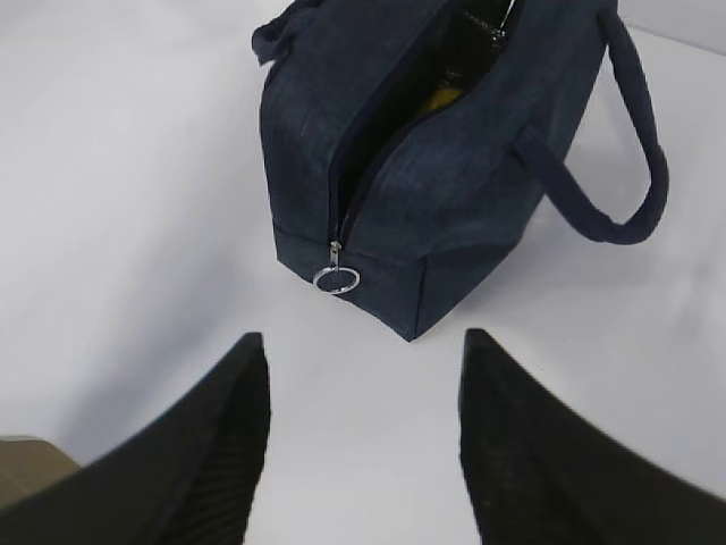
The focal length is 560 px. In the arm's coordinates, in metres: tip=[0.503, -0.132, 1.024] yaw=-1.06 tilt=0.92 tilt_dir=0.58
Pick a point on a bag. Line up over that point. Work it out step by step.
Bag: pixel (477, 170)
Going straight down, the gripper lands at: (389, 486)
Error right in the image: about 0.051 m
Error up in the image: about 0.125 m
Image right, in the arm's axes = (cos(yaw), sin(yaw)) = (cos(-1.06), sin(-1.06)) = (0.489, -0.872)
Image up, in the arm's axes = (-sin(yaw), cos(yaw)) = (0.872, 0.489)
Move = error right * image right + error up * image up = 0.051 * (0.489, -0.872) + 0.125 * (0.872, 0.489) = (0.134, 0.017) m
New position = tip + move = (0.503, -0.132) + (0.134, 0.017) = (0.637, -0.115) m
Length of the move = sqrt(0.134^2 + 0.017^2) = 0.135 m
Already lined up (within 0.02 m)? 0.135 >= 0.02, so no
